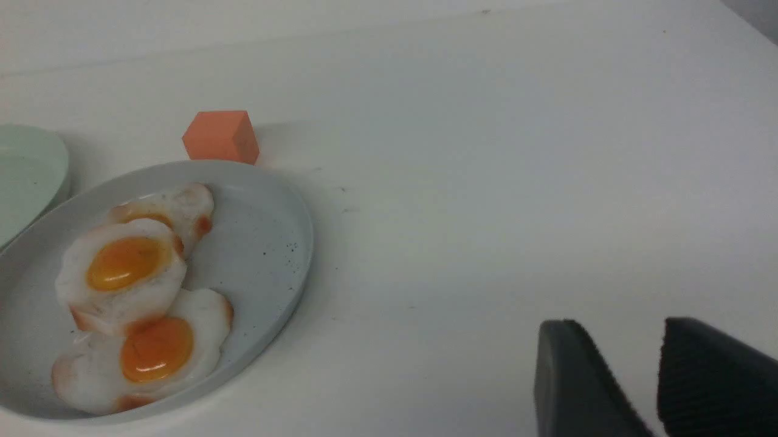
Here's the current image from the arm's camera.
<question>Longest side of the orange cube at pixel 220,136 — how long? Report lengths in cm. Format: JSON</question>
<answer>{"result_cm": 4.9}</answer>
<question>Set the gripper width for the orange cube at pixel 220,136: how wide is it? Report lengths in cm. Format: JSON</question>
<answer>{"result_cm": 3.4}</answer>
<question>Work out which of the empty mint-green plate at pixel 27,170 and the speckled grey plate at pixel 267,224 is closer to the camera. Format: JSON</question>
<answer>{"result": "speckled grey plate"}</answer>
